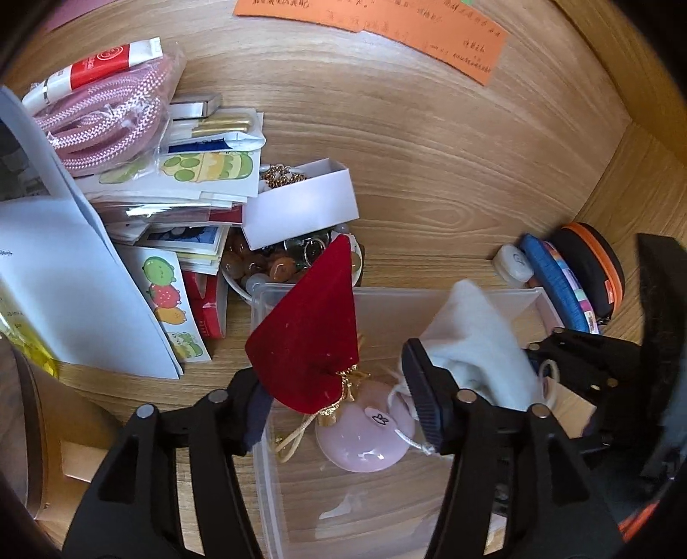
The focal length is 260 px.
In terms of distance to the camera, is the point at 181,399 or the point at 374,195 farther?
the point at 374,195

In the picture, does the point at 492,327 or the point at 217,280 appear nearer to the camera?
the point at 492,327

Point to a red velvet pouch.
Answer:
(314, 327)

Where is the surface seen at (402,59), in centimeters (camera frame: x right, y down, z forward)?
(4.3, -16.1, 14.2)

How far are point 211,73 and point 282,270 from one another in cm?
15.0

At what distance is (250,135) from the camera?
4.47 inches

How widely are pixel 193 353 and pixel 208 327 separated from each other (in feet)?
0.08

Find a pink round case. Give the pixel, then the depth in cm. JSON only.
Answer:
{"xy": [365, 434], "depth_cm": 12.9}

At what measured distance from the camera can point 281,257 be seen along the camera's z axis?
0.17 m

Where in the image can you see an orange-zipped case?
(597, 267)

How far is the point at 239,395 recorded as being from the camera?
0.255ft

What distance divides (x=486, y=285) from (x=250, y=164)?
0.31 m

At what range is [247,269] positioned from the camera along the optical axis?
0.16m

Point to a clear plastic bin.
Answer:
(264, 465)

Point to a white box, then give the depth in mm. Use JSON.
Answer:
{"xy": [301, 202], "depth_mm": 146}

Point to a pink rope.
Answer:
(107, 116)

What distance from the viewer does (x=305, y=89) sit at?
5.95 inches

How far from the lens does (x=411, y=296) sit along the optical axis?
0.16 metres

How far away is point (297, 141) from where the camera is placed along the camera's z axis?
18.2cm

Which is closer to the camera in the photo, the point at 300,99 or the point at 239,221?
the point at 239,221

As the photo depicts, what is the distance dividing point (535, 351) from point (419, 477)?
0.12 meters

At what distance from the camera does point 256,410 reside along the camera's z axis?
3.11 inches

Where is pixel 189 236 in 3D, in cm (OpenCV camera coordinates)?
(-7.6, -2.1, 11.4)
